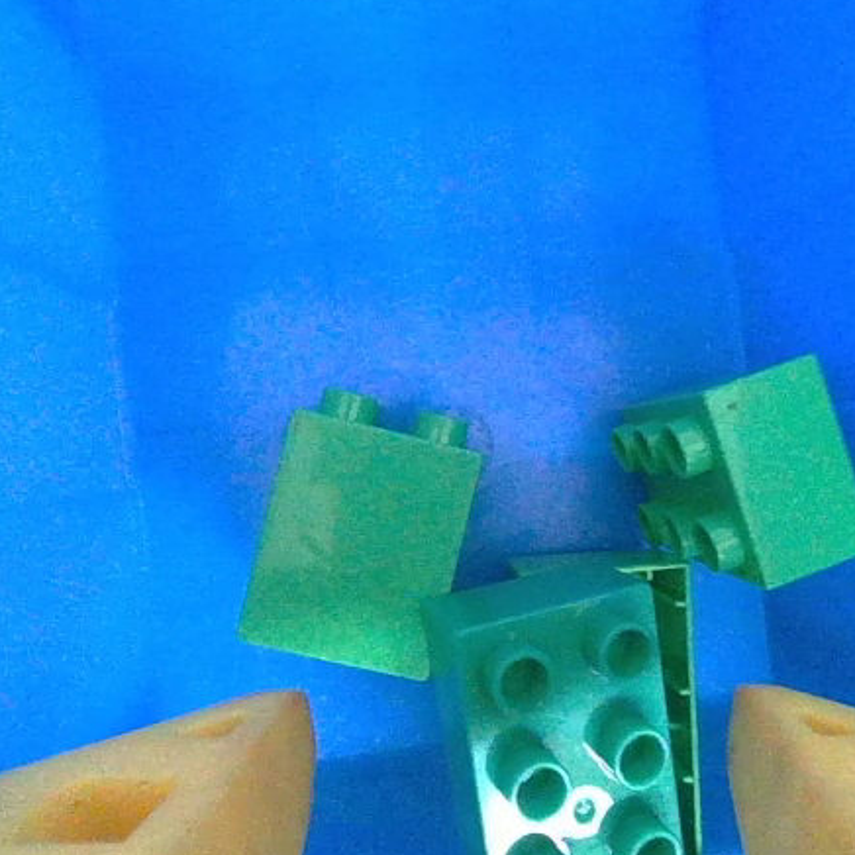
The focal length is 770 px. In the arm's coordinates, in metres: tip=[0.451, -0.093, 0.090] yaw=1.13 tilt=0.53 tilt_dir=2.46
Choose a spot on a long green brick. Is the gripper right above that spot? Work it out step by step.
Long green brick: at (567, 746)
Where the gripper would land: (503, 698)
Error right in the image ≈ 0.011 m
Error up in the image ≈ -0.008 m
Image right, in the arm's axes = (cos(yaw), sin(yaw)) = (cos(1.13), sin(1.13)) = (0.427, 0.904)
Image up, in the arm's axes = (-sin(yaw), cos(yaw)) = (-0.904, 0.427)
Move = error right * image right + error up * image up = 0.011 * (0.427, 0.904) + (-0.008) * (-0.904, 0.427) = (0.012, 0.007) m
Goal = tip + move = (0.451, -0.093) + (0.012, 0.007) = (0.463, -0.086) m
Distance to move = sqrt(0.012^2 + 0.007^2) = 0.014 m
Lined up (within 0.02 m)? 0.014 < 0.02, so yes
